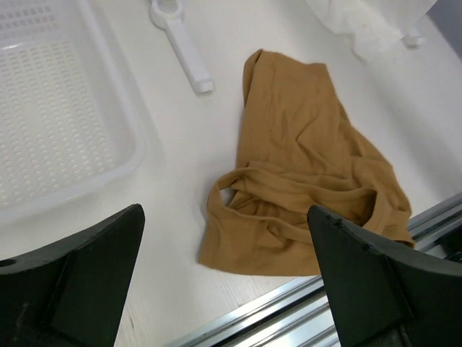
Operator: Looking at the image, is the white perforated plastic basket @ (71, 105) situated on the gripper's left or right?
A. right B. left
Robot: B.
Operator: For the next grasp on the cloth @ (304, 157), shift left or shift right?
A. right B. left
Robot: A.
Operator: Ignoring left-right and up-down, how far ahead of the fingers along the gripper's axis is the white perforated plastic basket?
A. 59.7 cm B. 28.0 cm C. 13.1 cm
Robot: B.
